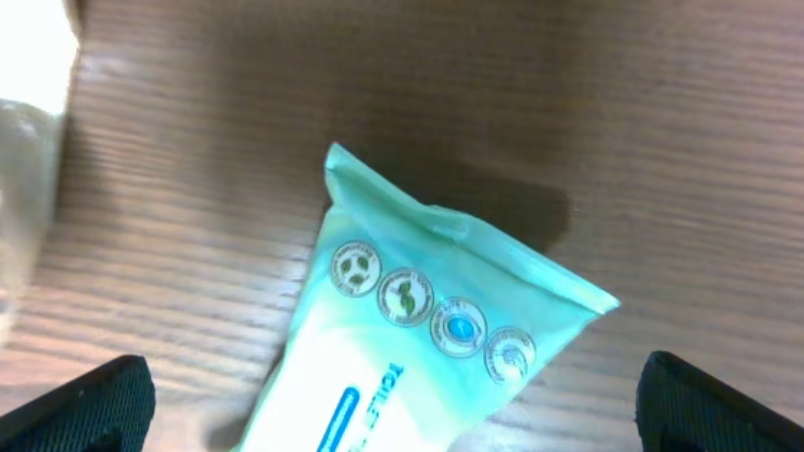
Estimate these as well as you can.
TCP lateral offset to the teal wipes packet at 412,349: 0.011 m right
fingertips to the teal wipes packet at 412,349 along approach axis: 0.022 m
